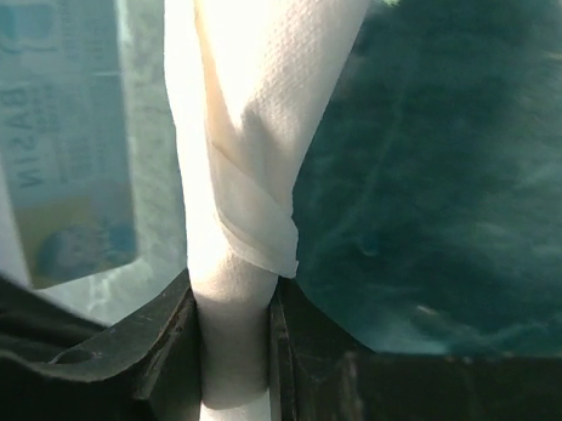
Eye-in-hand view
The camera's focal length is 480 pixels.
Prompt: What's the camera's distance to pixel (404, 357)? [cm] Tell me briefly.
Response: Maybe 3.4cm.

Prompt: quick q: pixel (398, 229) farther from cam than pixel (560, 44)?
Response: yes

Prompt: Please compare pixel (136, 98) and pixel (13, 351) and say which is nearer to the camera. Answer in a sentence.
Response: Pixel (13, 351) is nearer the lens.

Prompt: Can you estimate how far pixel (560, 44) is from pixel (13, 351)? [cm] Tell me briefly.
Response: Close to 15.8cm.

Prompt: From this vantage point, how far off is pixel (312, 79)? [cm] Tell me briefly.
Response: 9.6cm from the camera.

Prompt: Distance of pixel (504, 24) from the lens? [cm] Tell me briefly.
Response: Looks like 10.1cm.

